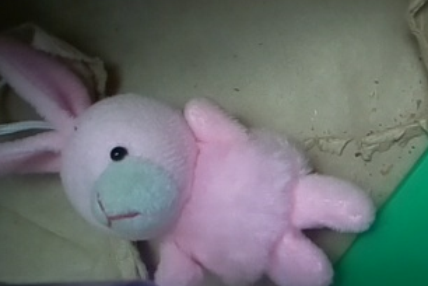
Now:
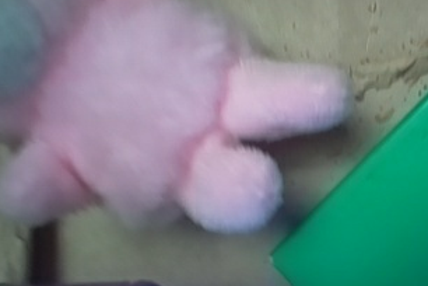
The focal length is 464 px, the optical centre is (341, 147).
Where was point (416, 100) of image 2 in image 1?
[408, 161]
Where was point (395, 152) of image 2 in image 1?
[402, 203]
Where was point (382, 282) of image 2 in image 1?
out of view
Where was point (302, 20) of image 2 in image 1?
[323, 108]
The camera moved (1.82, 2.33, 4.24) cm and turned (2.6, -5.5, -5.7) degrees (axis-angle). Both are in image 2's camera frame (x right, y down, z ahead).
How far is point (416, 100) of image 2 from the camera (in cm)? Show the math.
Match in image 1: (408, 161)
Lens distortion: small
Corrected for the turn = (408, 161) rotated by (-2.6, 5.5, 5.7) degrees = (452, 192)
Parallax in y = 192 - 100 = 92 px
Pixels from centre = 192 - 147 = 45 px
Depth = (focal length · move down - pixels from centre · move ahead) / parallax = (464 · 2.33 - 45 · 4.24) / 92 = (1081.12 - 190.8) / 92 = 890.32 / 92 = 9.7 cm
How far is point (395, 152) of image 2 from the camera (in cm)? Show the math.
Match in image 1: (402, 203)
Lens distortion: small
Corrected for the turn = (402, 203) rotated by (-2.6, 5.5, 5.7) degrees = (441, 234)
Parallax in y = 234 - 152 = 82 px
Pixels from centre = 234 - 147 = 87 px
Depth = (focal length · move down - pixels from centre · move ahead) / parallax = (464 · 2.33 - 87 · 4.24) / 82 = (1081.12 - 368.88) / 82 = 712.24 / 82 = 8.7 cm
